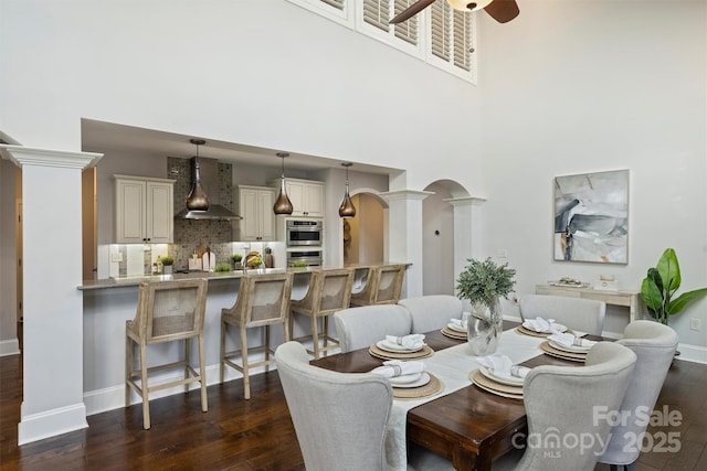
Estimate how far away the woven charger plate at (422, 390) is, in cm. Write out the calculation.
Opposite edges: (395, 398), (441, 381)
Physical size ≈ 20.5 cm
Size in the image = sqrt((441 - 395)^2 + (398 - 381)^2) = 49 px
Focal length ≈ 400 px
Distance = focal length * physical size / size in the image = 400 * 20.5 / 49 = 167.3 cm
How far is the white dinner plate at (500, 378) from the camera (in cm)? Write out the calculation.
Opposite edges: (477, 370), (523, 382)
Physical size ≈ 20.4 cm
Size in the image = sqrt((523 - 477)^2 + (382 - 370)^2) = 48 px
Distance = focal length * physical size / size in the image = 400 * 20.4 / 48 = 170.0 cm
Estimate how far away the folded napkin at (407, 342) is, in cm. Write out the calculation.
Opposite edges: (385, 340), (424, 338)
Physical size ≈ 22.1 cm
Size in the image = sqrt((424 - 385)^2 + (340 - 338)^2) = 39 px
Distance = focal length * physical size / size in the image = 400 * 22.1 / 39 = 226.7 cm
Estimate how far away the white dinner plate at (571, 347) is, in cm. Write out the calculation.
Opposite edges: (547, 341), (593, 344)
Physical size ≈ 25.8 cm
Size in the image = sqrt((593 - 547)^2 + (344 - 341)^2) = 46 px
Distance = focal length * physical size / size in the image = 400 * 25.8 / 46 = 224.3 cm
